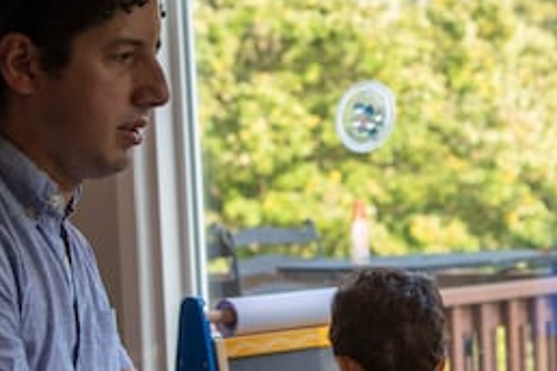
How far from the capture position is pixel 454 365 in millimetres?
3916

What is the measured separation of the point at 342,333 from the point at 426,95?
2632 millimetres

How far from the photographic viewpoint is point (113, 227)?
3.46 meters

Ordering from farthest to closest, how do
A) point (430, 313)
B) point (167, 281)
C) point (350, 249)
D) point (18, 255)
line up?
point (350, 249) → point (167, 281) → point (430, 313) → point (18, 255)

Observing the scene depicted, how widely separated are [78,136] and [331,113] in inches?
117

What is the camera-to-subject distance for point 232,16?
13.7 feet

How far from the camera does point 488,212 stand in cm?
448

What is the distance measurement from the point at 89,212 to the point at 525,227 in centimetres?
150

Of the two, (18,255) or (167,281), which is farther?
(167,281)

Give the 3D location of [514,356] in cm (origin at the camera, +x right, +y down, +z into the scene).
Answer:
(64, 47, 397)

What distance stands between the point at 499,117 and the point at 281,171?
704 millimetres

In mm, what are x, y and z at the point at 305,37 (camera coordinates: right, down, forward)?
(84, -456, 4568)

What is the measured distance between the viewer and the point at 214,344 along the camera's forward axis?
8.98ft

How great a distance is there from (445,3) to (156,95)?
289 cm

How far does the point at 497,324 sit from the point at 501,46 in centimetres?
98

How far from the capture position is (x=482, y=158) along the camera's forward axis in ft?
14.9

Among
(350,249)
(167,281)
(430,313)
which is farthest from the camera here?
(350,249)

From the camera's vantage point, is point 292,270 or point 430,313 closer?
point 430,313

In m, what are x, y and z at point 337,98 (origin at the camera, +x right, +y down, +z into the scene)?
(0.18, -0.27, 4.55)

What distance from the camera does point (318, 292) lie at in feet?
9.48

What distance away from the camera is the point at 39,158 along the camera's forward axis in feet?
5.32

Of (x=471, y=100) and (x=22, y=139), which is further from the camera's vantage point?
(x=471, y=100)

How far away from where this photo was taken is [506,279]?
13.4ft
